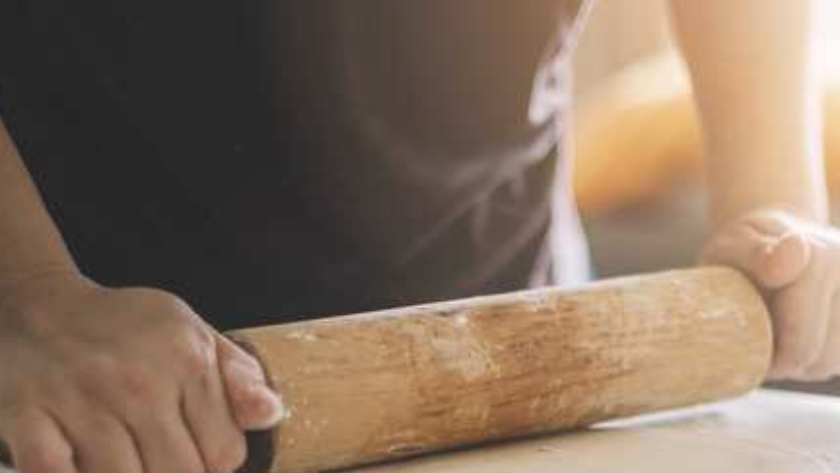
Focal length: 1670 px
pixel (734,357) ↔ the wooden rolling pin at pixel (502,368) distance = 135 mm
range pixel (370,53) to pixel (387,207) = 80 mm
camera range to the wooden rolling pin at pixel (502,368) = 754 mm
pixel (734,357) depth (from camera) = 827 mm
